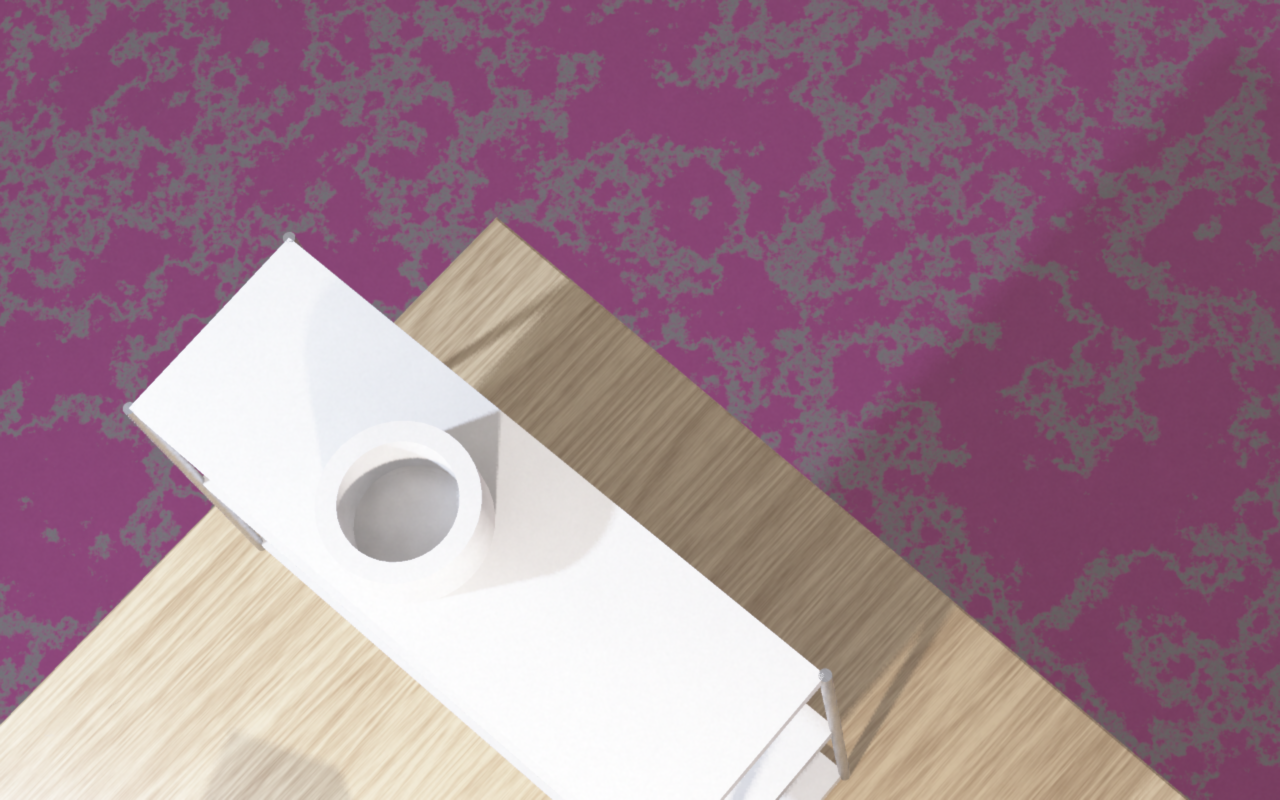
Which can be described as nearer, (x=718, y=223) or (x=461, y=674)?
(x=461, y=674)

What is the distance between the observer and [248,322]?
157.8 cm

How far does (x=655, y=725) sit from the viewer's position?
1462 millimetres

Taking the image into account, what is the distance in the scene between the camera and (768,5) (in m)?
3.03

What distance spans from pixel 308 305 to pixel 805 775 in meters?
0.50

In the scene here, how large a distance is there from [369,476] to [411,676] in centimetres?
34.6

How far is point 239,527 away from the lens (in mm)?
1814

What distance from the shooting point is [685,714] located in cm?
146.2

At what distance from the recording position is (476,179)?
3.00 meters

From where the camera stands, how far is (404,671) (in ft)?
6.01

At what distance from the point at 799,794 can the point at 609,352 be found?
0.38m

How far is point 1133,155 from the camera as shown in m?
2.91

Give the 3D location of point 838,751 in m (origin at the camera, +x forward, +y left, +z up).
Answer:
(1.664, -0.135, -0.239)

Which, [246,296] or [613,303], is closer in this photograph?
[246,296]

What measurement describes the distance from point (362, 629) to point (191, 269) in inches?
49.68

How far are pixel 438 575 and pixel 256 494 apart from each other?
148 millimetres

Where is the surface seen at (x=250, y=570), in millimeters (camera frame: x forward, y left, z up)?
(1871, 297, -130)

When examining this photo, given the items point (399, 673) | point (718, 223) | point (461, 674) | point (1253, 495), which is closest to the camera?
point (461, 674)

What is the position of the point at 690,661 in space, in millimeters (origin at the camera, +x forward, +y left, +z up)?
(1472, -30, -157)

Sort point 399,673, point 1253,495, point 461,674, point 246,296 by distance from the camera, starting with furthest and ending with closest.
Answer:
1. point 1253,495
2. point 399,673
3. point 246,296
4. point 461,674

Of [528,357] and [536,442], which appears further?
[528,357]

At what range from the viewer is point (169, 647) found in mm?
1858

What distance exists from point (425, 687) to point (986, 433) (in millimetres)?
1163
